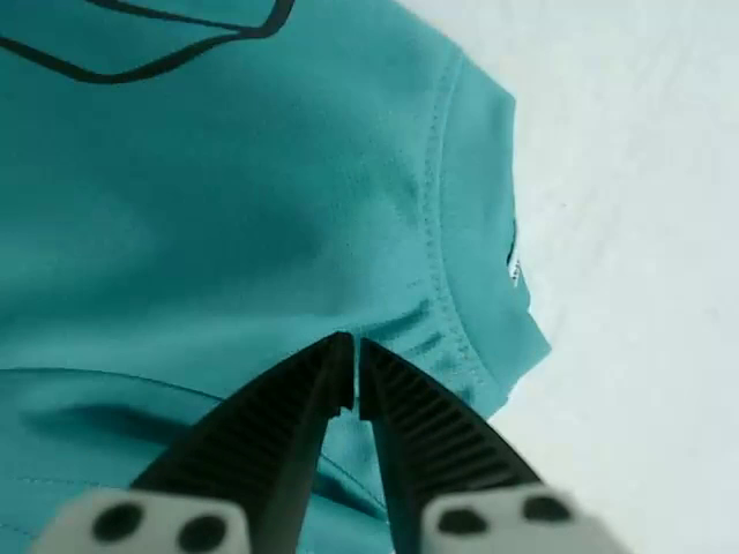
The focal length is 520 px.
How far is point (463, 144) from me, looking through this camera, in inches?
Its depth is about 6.0 inches.
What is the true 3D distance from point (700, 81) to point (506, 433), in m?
0.132 meters
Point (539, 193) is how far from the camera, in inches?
That's 6.5 inches.
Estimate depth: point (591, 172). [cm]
It's about 16.8 centimeters away.
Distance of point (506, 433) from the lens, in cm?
Estimated at 17.7 centimeters.
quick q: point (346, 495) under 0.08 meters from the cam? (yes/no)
No.
